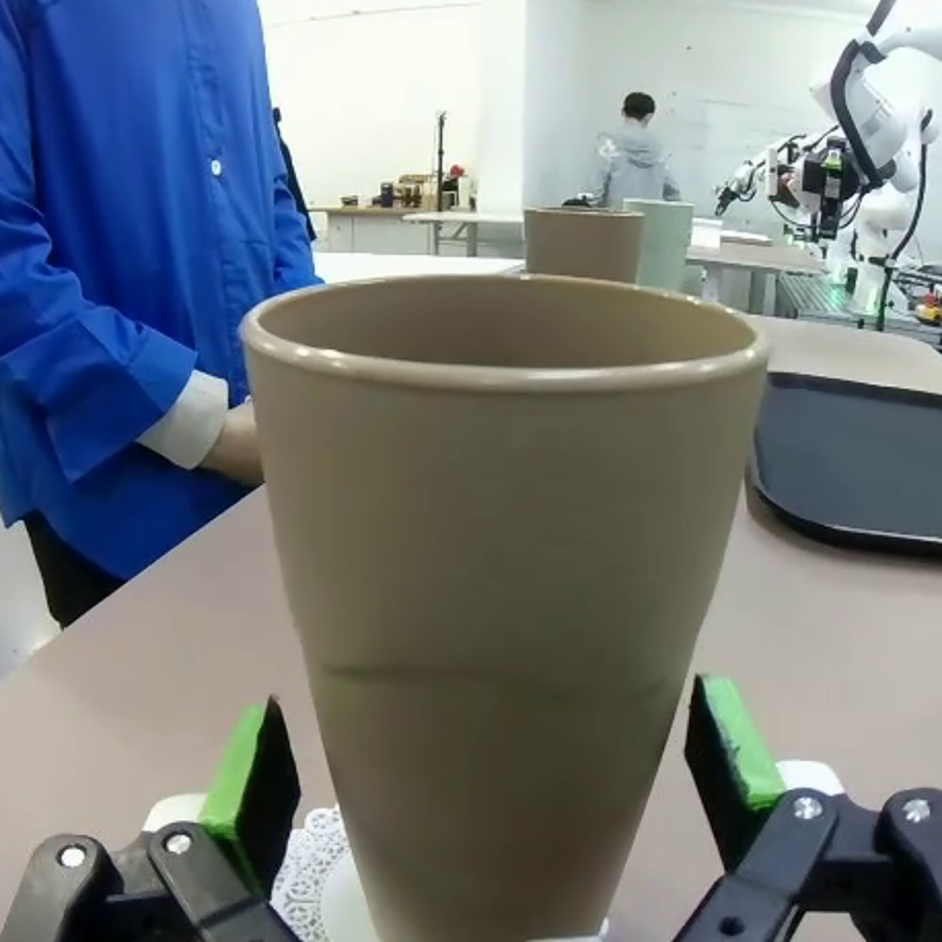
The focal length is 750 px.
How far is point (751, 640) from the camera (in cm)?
30.2
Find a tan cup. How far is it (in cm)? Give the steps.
Pixel: (593, 243)
Opposite edges: (527, 240), (640, 248)
Span in pixels = sqrt((640 - 527)^2 + (248 - 240)^2) = 113 px
Physical span ≈ 7.8 cm
Depth = focal length * physical span / span in pixels = 750 * 7.8 / 113 = 51.8 cm
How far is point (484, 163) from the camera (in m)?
3.57
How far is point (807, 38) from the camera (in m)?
3.67
